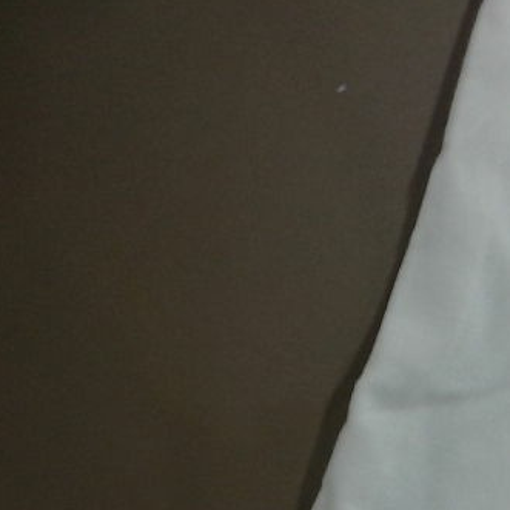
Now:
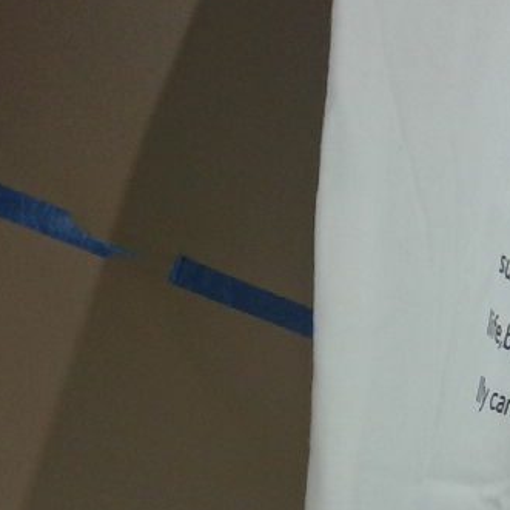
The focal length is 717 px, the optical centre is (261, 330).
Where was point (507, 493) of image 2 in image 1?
out of view
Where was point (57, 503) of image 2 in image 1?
out of view
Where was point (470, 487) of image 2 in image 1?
out of view
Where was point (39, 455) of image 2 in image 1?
out of view
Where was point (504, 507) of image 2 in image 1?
out of view
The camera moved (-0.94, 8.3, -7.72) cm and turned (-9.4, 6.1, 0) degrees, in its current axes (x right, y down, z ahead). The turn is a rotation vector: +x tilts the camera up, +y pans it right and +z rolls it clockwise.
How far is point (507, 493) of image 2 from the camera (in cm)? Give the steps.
Match in image 1: out of view, so can't triangulate
Depth by eye ≈ 25.2 cm
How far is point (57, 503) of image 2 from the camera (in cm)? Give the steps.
Match in image 1: out of view, so can't triangulate
Depth by eye ≈ 24.9 cm
